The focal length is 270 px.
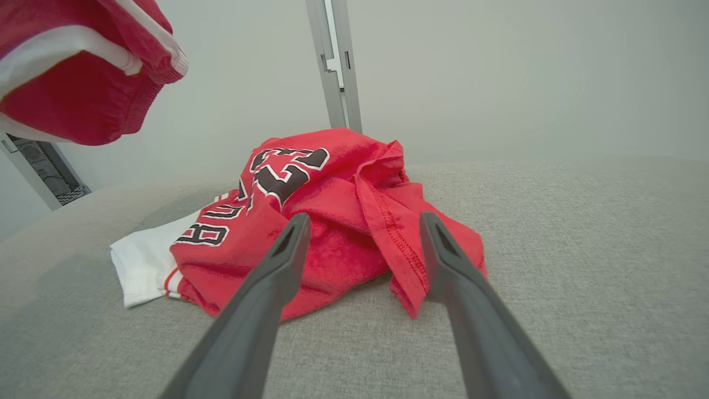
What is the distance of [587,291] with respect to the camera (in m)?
0.178

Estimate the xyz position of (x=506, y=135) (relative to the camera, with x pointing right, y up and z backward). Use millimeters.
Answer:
(341, 142, -607)

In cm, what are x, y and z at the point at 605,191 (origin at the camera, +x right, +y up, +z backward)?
(25.5, 0.8, -27.0)

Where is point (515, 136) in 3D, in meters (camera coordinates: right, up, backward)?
(0.362, 0.140, -0.605)

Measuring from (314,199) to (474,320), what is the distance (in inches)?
6.53

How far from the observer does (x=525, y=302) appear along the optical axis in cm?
17.8

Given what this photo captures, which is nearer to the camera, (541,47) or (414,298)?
(414,298)

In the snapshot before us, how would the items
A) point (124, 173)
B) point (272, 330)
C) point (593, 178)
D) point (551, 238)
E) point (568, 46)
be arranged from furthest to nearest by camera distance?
point (124, 173), point (568, 46), point (593, 178), point (551, 238), point (272, 330)

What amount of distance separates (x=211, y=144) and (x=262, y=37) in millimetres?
332

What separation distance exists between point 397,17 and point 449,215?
457mm

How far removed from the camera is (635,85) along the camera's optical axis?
50.9 cm

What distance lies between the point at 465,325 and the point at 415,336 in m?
0.117

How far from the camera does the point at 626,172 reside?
297 mm

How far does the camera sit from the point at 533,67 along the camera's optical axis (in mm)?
530

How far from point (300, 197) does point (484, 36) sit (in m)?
0.525

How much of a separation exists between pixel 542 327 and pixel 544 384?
144 millimetres

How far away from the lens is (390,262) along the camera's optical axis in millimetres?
165

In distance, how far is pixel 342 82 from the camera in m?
0.618

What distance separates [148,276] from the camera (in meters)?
0.235

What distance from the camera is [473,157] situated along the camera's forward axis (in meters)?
0.648

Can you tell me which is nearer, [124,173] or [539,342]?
[539,342]

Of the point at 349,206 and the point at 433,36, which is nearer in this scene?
the point at 349,206

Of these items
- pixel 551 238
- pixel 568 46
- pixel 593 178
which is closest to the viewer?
pixel 551 238
